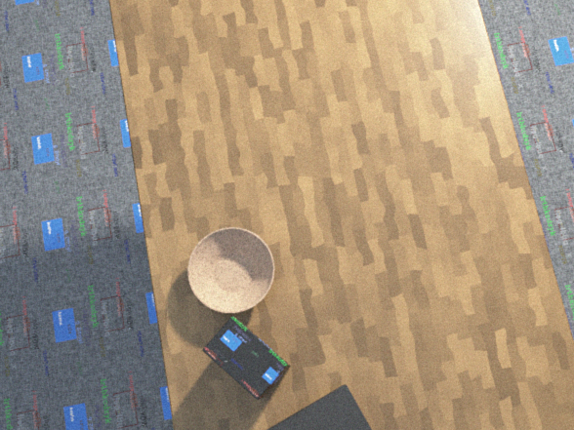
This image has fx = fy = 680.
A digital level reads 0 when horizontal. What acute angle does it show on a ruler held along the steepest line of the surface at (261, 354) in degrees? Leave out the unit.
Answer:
0
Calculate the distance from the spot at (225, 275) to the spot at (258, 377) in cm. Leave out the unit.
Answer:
18.0
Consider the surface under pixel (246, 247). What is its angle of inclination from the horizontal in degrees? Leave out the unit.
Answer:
42
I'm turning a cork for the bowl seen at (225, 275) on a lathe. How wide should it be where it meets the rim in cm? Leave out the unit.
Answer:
10.8
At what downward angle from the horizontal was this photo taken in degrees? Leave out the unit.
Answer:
76
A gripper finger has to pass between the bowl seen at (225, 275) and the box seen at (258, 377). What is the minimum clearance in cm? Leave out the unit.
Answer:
1.2
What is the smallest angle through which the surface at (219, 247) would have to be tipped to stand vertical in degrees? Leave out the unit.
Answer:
48
